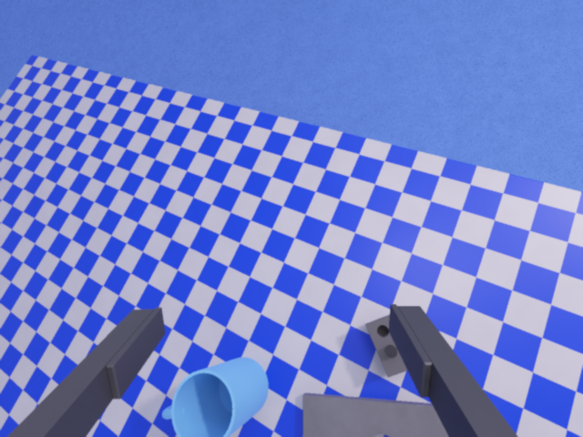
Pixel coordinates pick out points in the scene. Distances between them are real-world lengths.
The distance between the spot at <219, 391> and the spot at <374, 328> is 238 mm.
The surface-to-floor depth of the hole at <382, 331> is 23 mm.
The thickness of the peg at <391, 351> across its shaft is 13 mm.
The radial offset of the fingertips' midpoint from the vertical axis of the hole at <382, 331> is 51 mm.
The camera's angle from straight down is 23 deg.
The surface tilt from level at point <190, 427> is 90 deg.
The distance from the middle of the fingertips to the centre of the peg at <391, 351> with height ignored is 67 mm.
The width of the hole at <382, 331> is 14 mm.
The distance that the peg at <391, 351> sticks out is 9 mm.
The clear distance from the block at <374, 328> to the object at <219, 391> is 154 mm.
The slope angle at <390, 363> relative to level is 0 deg.
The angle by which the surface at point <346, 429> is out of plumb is 90 deg.
